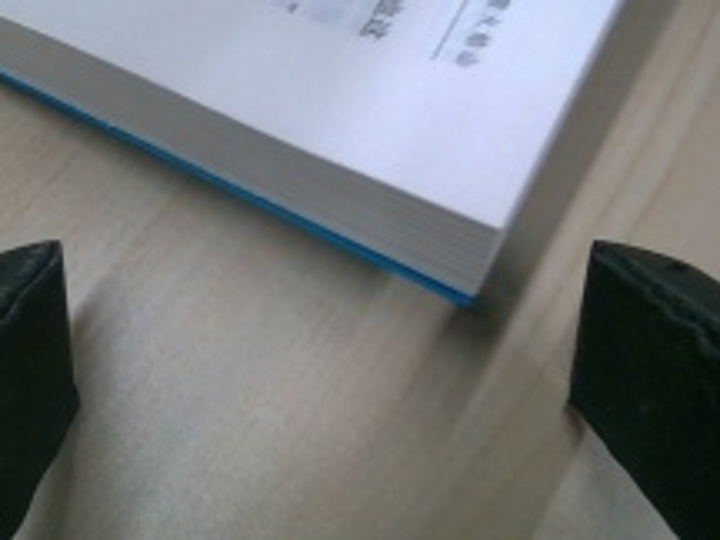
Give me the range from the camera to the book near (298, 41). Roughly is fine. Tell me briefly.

I'd estimate 4 inches.

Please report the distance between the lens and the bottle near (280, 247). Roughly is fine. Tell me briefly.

This photo doesn't show any bottle.

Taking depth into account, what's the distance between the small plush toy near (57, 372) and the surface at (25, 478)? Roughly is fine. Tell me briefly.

This image doesn't seem to have a small plush toy in it.

